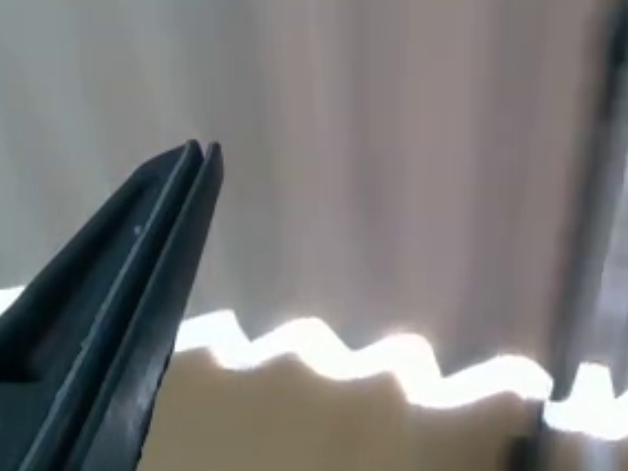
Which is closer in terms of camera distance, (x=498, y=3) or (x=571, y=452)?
(x=498, y=3)

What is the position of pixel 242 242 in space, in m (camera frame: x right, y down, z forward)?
(-0.107, 0.009, 1.147)

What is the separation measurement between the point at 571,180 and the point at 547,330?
1.024ft

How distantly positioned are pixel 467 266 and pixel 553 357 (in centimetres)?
25.0

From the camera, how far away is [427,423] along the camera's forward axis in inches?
46.22

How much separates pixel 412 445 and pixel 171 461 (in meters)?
0.381

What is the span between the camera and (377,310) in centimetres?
118.9

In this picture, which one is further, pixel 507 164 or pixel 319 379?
pixel 319 379

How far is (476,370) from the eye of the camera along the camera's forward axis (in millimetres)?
1218

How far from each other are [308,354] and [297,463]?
19.4cm

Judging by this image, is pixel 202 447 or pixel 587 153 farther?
pixel 202 447

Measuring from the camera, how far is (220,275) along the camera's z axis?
1216mm

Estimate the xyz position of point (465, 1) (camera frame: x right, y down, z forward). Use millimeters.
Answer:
(175, -271, 798)

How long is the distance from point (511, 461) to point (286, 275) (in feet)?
1.518

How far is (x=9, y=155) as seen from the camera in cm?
114.4

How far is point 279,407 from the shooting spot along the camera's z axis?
1236mm

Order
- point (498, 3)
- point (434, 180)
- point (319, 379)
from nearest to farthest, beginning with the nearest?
point (498, 3) → point (434, 180) → point (319, 379)

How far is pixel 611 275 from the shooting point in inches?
40.35

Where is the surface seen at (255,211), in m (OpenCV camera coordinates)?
(-0.084, -0.038, 1.099)

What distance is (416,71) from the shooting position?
0.876 m

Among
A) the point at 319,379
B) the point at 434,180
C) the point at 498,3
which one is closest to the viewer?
the point at 498,3

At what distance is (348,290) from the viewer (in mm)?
1172

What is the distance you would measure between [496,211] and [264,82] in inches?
14.30
